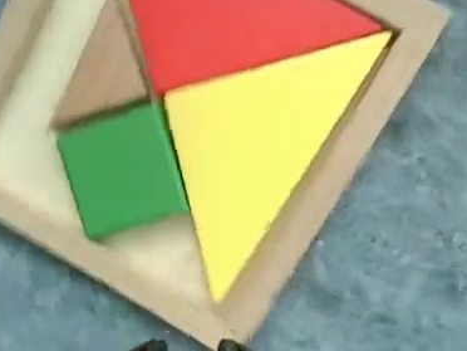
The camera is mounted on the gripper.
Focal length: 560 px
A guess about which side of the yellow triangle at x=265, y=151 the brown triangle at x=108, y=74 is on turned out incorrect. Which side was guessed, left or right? right
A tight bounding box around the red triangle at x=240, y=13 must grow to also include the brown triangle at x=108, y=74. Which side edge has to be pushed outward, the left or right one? left
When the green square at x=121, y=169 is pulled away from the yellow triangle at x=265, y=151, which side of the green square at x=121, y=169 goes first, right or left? left
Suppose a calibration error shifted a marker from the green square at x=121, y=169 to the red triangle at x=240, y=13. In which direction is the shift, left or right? right
